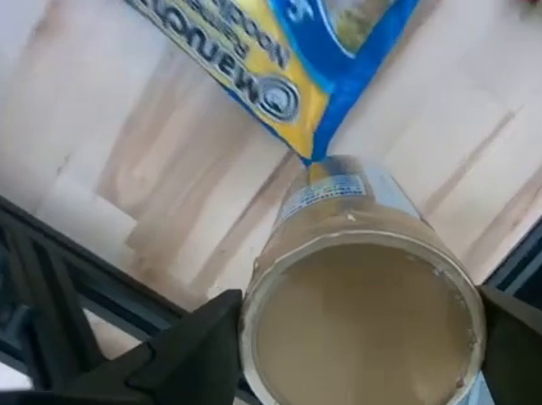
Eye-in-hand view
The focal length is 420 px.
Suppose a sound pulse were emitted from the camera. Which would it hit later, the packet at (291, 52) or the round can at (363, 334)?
the packet
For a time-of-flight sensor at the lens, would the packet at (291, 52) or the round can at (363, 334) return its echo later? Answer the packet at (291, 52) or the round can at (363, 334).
the packet
